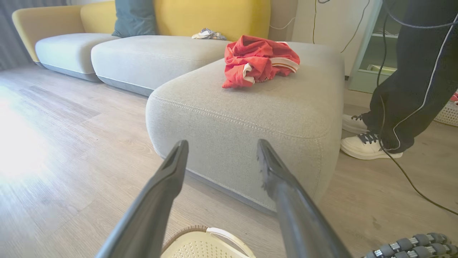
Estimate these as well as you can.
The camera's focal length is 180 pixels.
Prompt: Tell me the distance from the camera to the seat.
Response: approximately 411 millimeters

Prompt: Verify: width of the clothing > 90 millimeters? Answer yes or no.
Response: yes

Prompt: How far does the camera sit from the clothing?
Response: approximately 449 millimeters

